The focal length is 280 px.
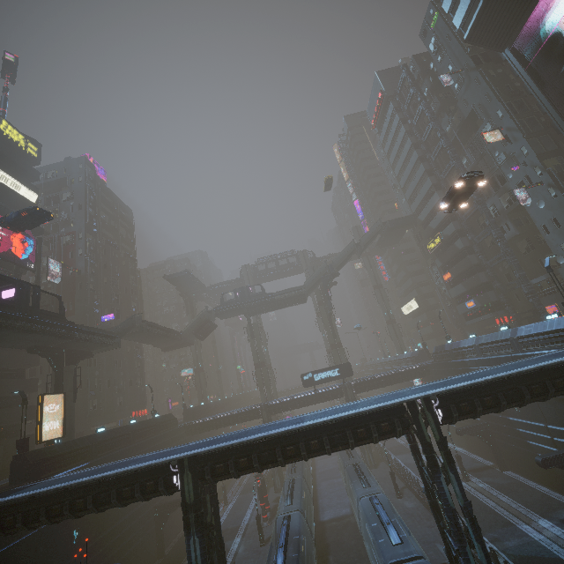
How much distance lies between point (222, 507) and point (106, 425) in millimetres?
21288

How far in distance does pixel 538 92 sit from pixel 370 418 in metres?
36.5

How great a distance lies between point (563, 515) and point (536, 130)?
38.2 m

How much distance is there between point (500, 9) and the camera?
2848 cm

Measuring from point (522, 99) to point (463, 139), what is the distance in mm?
9334

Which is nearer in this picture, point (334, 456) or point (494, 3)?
point (494, 3)

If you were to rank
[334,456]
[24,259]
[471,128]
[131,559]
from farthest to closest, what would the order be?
[334,456]
[471,128]
[24,259]
[131,559]

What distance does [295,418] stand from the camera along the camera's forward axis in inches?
729

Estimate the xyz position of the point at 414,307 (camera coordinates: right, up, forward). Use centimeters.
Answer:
(3277, -621, 6969)

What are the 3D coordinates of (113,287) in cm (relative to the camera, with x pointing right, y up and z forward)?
(-3080, -105, 5147)

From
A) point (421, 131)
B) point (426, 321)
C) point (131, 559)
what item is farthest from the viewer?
point (426, 321)

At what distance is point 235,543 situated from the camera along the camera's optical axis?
1177 inches

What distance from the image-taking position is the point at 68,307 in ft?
142

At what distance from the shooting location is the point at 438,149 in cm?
4834

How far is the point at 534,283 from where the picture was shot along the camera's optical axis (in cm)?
3628

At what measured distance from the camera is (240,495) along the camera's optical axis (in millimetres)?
43438

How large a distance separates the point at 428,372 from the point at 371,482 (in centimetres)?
2316

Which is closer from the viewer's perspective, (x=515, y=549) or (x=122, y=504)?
(x=122, y=504)

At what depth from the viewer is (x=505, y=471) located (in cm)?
3066

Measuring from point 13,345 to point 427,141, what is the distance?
63423 mm

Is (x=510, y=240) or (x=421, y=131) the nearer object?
(x=510, y=240)

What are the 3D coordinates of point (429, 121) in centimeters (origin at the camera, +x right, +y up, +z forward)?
(2372, 2584, 4531)

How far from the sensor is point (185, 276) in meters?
63.1
